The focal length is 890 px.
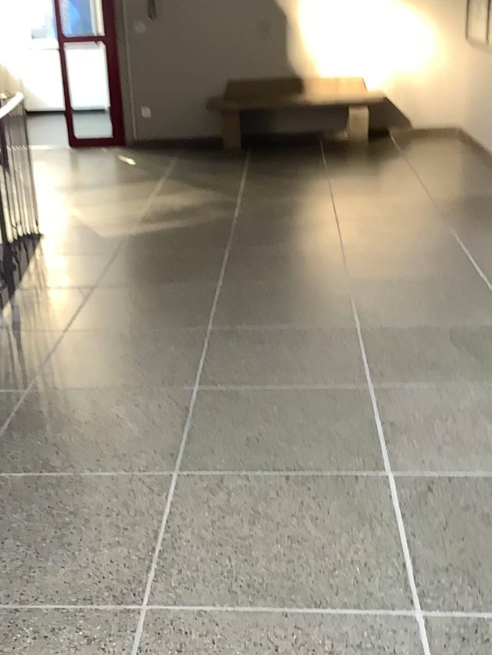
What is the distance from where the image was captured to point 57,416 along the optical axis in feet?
10.9

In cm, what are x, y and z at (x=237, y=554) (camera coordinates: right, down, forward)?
(-2, 63, 248)

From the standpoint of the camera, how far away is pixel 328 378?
3565mm

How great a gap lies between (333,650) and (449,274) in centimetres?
295

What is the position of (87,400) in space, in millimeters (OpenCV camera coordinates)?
(-622, 283, 3459)

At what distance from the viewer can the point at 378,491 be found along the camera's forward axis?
2.77 meters

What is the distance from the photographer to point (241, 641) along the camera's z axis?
214 cm

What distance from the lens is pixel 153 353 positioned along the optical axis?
387 centimetres

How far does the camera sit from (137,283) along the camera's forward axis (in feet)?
15.7

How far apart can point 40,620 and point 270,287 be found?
2.69 metres

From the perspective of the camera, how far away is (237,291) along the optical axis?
15.2 feet

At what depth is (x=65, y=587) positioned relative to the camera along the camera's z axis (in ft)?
7.75

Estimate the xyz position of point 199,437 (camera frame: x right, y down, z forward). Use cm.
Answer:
(-16, 39, 314)

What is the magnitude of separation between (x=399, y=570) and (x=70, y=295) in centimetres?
272

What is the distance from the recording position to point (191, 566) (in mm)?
2432
